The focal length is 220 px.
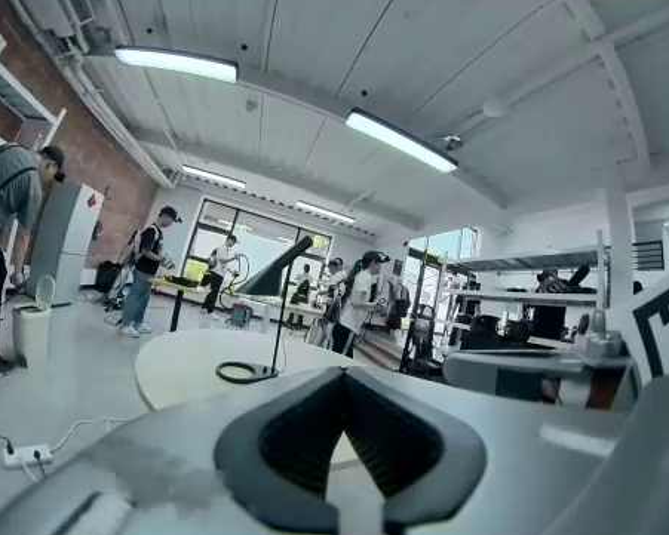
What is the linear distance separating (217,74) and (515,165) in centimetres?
298.1

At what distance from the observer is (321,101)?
1.69 metres

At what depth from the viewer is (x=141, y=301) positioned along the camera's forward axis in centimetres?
207.0

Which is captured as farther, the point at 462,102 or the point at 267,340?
the point at 462,102

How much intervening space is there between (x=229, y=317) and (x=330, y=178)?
3268 millimetres

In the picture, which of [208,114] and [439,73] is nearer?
[439,73]

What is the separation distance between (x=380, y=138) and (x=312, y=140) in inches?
42.88

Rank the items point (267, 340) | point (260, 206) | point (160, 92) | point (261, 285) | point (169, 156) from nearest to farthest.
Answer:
1. point (261, 285)
2. point (267, 340)
3. point (160, 92)
4. point (169, 156)
5. point (260, 206)

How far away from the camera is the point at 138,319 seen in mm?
2094

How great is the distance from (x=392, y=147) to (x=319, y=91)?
1.03 metres

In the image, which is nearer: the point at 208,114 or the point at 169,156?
the point at 208,114

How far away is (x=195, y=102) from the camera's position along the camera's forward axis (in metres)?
1.98

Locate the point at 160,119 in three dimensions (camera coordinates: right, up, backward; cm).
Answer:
(-243.6, 203.5, -226.4)

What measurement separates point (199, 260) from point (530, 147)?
5.76 metres

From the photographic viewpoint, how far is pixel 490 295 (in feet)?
6.93

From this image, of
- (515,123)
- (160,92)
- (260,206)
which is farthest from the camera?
(260,206)

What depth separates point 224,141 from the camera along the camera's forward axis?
9.122 feet

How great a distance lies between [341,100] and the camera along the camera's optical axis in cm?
174.8

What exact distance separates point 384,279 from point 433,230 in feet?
6.62

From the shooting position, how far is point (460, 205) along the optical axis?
10.320 ft

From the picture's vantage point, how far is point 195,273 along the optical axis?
4.46 meters

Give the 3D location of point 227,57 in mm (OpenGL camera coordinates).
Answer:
(-938, 1822, -1362)

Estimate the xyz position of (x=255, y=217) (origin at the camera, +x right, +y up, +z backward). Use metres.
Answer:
(-1.760, 1.117, -4.754)
